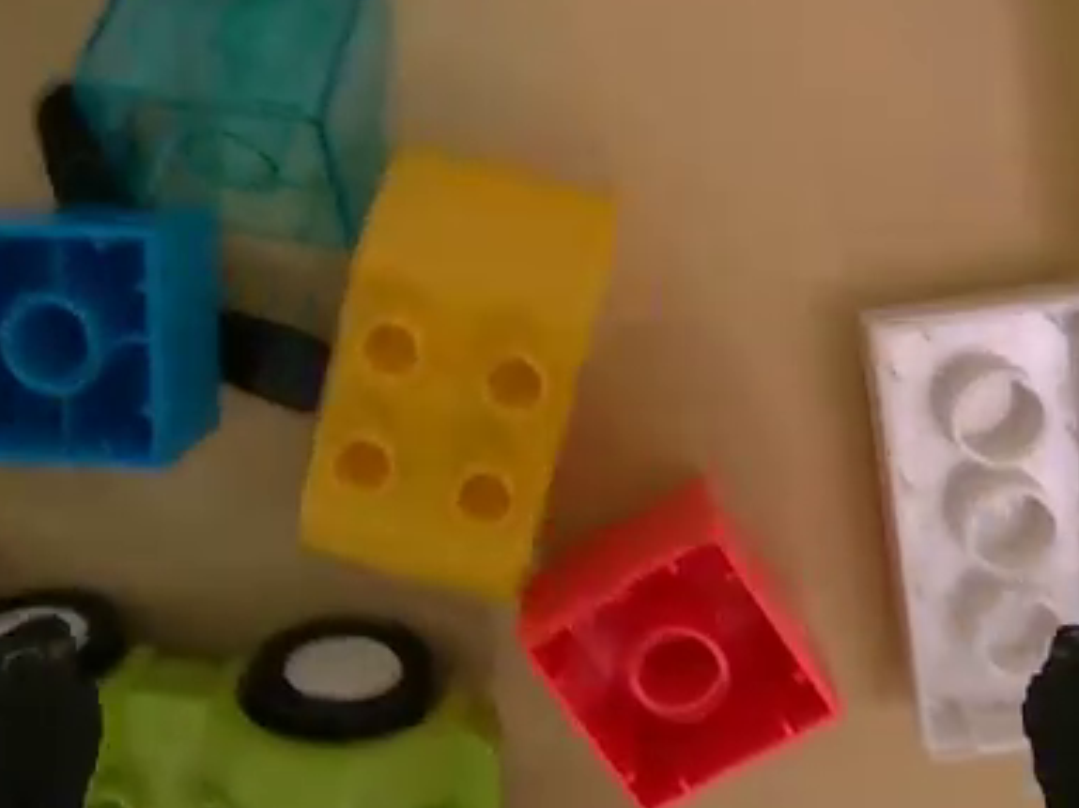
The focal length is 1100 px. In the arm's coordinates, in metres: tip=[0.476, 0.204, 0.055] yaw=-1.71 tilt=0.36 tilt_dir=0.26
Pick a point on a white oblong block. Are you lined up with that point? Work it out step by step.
White oblong block: at (1004, 516)
Where the gripper would land: (624, 459)
Error right in the picture ≈ 0.053 m
Error up in the picture ≈ -0.005 m
Picture right, in the arm's axes = (cos(yaw), sin(yaw)) = (cos(-1.71), sin(-1.71)) = (-0.139, -0.990)
Picture up, in the arm's axes = (-sin(yaw), cos(yaw)) = (0.990, -0.139)
Move = error right × picture right + error up × picture up = 0.053 × (-0.139, -0.990) + (-0.005) × (0.990, -0.139) = (-0.012, -0.052) m
New position = tip + move = (0.476, 0.204) + (-0.012, -0.052) = (0.464, 0.152) m
Length of the move = √((-0.012)² + (-0.052)²) = 0.053 m
Lined up (within 0.02 m)? 0.053 ≥ 0.02, so no
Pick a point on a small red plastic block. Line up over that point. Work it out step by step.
Small red plastic block: at (680, 643)
Where the gripper would land: (624, 459)
Error right in the picture ≈ 0.009 m
Error up in the picture ≈ -0.021 m
Picture right, in the arm's axes = (cos(yaw), sin(yaw)) = (cos(-1.71), sin(-1.71)) = (-0.139, -0.990)
Picture up, in the arm's axes = (-sin(yaw), cos(yaw)) = (0.990, -0.139)
Move = error right × picture right + error up × picture up = 0.009 × (-0.139, -0.990) + (-0.021) × (0.990, -0.139) = (-0.022, -0.006) m
New position = tip + move = (0.476, 0.204) + (-0.022, -0.006) = (0.454, 0.198) m
Length of the move = √((-0.022)² + (-0.006)²) = 0.023 m
Already lined up (within 0.02 m)? 0.023 ≥ 0.02, so no
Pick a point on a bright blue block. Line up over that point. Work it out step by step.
Bright blue block: at (74, 342)
Where the gripper would land: (624, 459)
Error right in the picture ≈ -0.072 m
Error up in the picture ≈ 0.020 m
Picture right, in the arm's axes = (cos(yaw), sin(yaw)) = (cos(-1.71), sin(-1.71)) = (-0.139, -0.990)
Picture up, in the arm's axes = (-sin(yaw), cos(yaw)) = (0.990, -0.139)
Move = error right × picture right + error up × picture up = -0.072 × (-0.139, -0.990) + 0.020 × (0.990, -0.139) = (0.030, 0.068) m
New position = tip + move = (0.476, 0.204) + (0.030, 0.068) = (0.506, 0.272) m
Length of the move = √(0.030² + 0.068²) = 0.074 m
Already lined up (within 0.02 m)? 0.074 ≥ 0.02, so no
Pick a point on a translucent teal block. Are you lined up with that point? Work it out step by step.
Translucent teal block: at (232, 68)
Where the gripper would land: (624, 459)
Error right in the picture ≈ -0.047 m
Error up in the picture ≈ 0.056 m
Picture right, in the arm's axes = (cos(yaw), sin(yaw)) = (cos(-1.71), sin(-1.71)) = (-0.139, -0.990)
Picture up, in the arm's axes = (-sin(yaw), cos(yaw)) = (0.990, -0.139)
Move = error right × picture right + error up × picture up = -0.047 × (-0.139, -0.990) + 0.056 × (0.990, -0.139) = (0.062, 0.039) m
New position = tip + move = (0.476, 0.204) + (0.062, 0.039) = (0.538, 0.243) m
Length of the move = √(0.062² + 0.039²) = 0.073 m
Lined up (within 0.02 m)? 0.073 ≥ 0.02, so no
